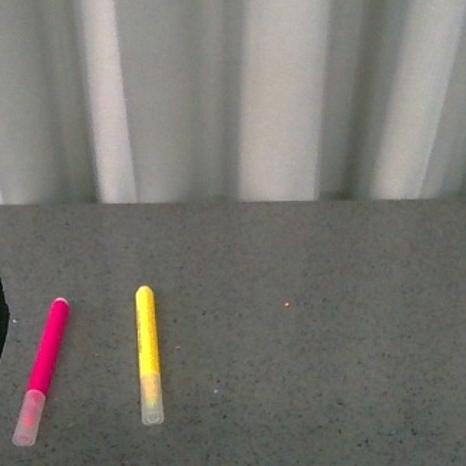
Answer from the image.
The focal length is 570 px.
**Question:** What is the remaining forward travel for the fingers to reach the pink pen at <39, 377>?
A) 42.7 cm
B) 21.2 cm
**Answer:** B

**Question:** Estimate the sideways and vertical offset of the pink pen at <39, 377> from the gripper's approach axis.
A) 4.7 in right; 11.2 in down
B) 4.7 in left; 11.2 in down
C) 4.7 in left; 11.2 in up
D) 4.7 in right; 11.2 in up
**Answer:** B

